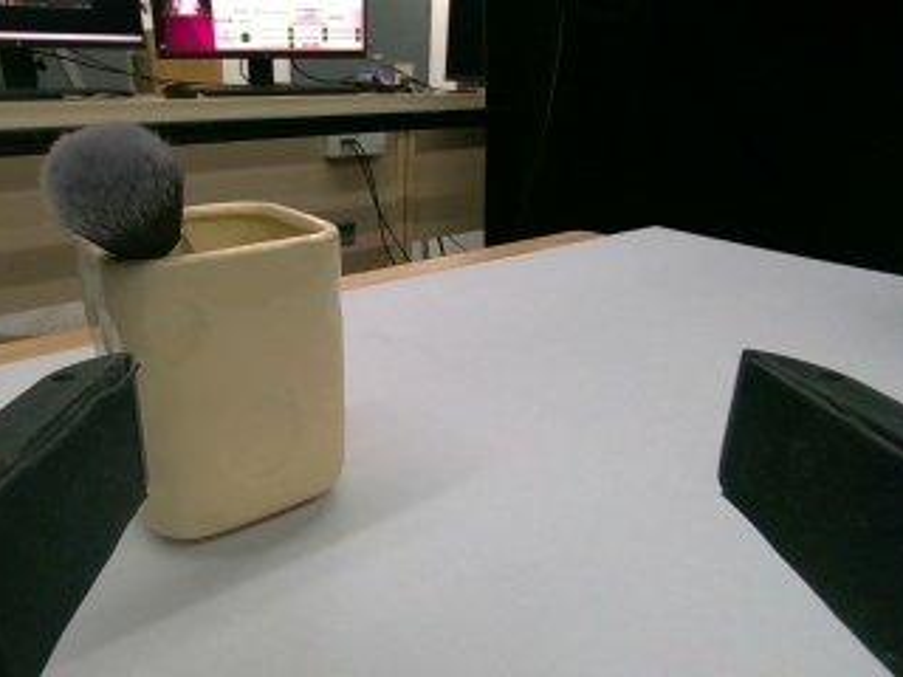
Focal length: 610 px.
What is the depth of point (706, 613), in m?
0.20
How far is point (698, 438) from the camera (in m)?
0.29
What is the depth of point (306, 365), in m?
0.22
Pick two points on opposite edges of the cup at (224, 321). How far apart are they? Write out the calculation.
Actual size ≈ 13.0 cm
Edge pixels: (193, 207), (278, 512)
Size in pixels = √((278 − 193)² + (512 − 207)²) = 317 px
